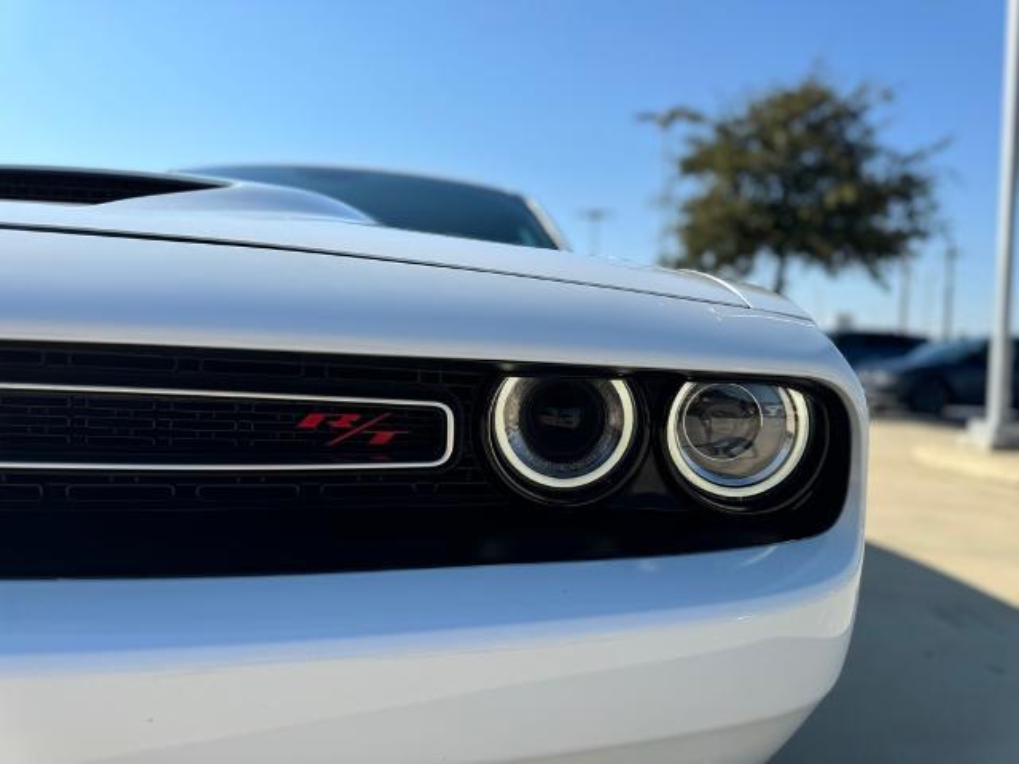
From the viewpoint of this photo, the headlight housing at <562, 430> is 1.53 m away.
The spot at pixel <452, 586> has a depth from the camera of 1.41 m.
The picture puts the spot at pixel <218, 580> at a depth of 1.39 m.
